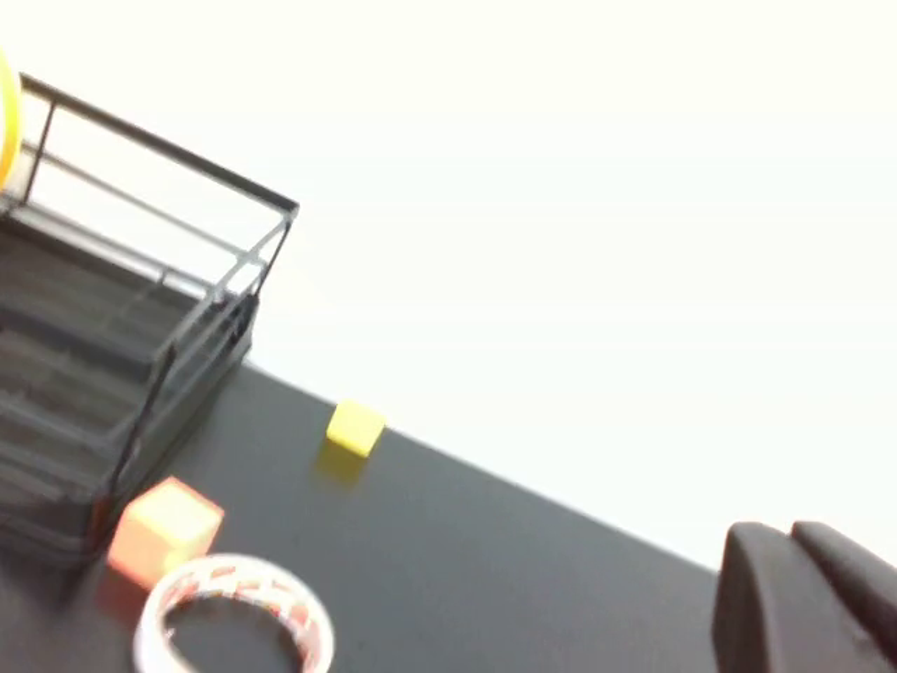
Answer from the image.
In the image, going from the yellow cube at (356, 426) to the tape roll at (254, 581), is the direction up or down?
Answer: down
Based on the photo, is the yellow cube at (356, 426) too wide to grip with fingers that open to 7.9 centimeters? Return a boolean.
Answer: false
Image-space vertical direction needed to move the orange block at (166, 529) onto the yellow cube at (356, 426): up or down?
Answer: up
The yellow cube at (356, 426) is staying where it is; to get the orange block at (166, 529) there, must it go farther from the camera or closer to it?
Answer: farther
quick one: does the orange block at (166, 529) move right or left to get to the yellow cube at (356, 426)?
Answer: right
Based on the photo, is the orange block at (166, 529) narrow enough to grip with fingers that open to 2 centimeters? Return a boolean.
Answer: false
